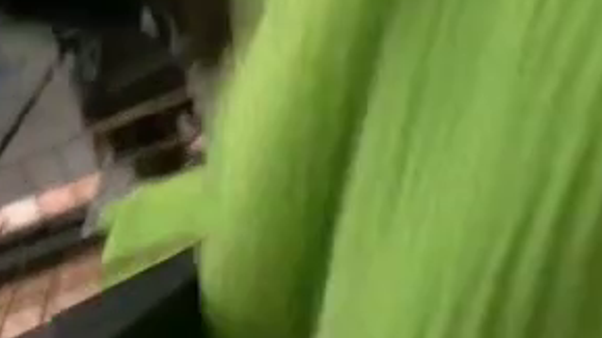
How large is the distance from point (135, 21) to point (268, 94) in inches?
5.72

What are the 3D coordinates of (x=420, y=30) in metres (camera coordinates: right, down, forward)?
(0.014, -0.017, 0.079)

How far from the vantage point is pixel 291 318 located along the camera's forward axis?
0.286 ft

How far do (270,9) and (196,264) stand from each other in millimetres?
36

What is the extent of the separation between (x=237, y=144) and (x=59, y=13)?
0.147 metres

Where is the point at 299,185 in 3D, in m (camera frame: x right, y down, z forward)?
(0.000, 0.002, 0.083)

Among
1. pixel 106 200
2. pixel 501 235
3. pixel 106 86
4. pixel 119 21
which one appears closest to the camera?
pixel 501 235

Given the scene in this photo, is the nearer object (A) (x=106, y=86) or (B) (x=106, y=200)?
(A) (x=106, y=86)

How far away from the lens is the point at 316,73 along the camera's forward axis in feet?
0.265

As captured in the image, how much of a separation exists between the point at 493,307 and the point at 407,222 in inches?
0.55

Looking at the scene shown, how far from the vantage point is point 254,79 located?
0.084m

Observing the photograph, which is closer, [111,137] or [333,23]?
[333,23]

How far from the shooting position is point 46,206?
0.737 metres

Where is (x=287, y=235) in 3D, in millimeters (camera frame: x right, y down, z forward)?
(-1, 8, 84)

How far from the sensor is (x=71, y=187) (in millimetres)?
755

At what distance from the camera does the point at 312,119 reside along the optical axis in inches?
3.21

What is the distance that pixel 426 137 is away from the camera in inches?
3.12

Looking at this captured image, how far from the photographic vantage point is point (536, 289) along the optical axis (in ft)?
0.248

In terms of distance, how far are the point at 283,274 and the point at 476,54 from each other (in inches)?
1.41

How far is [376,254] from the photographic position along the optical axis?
0.266ft

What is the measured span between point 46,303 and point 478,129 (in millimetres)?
588

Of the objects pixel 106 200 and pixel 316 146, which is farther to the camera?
pixel 106 200

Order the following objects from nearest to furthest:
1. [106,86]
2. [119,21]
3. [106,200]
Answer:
1. [119,21]
2. [106,86]
3. [106,200]
